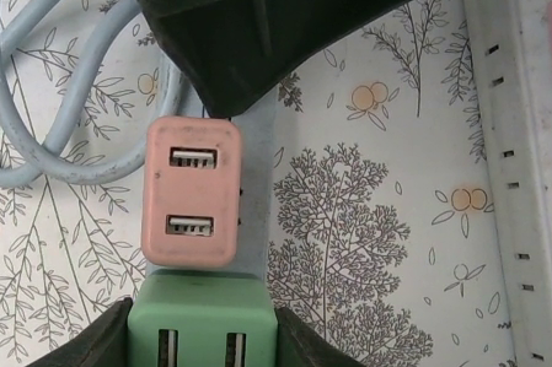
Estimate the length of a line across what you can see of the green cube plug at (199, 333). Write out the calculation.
Real span ≈ 3.8 cm
Edge pixels: (128, 331), (276, 336)
Apparent span = √((276 - 128)² + (336 - 331)²) = 148 px
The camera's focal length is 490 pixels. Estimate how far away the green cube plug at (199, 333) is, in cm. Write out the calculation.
Depth = focal length · real span / apparent span = 490 · 3.8 / 148 = 12.6 cm
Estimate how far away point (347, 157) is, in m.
0.20
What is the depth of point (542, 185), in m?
0.18
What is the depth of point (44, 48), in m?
0.20
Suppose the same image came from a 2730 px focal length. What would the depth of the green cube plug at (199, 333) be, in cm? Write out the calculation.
Depth = focal length · real span / apparent span = 2730 · 3.8 / 148 = 70.1 cm
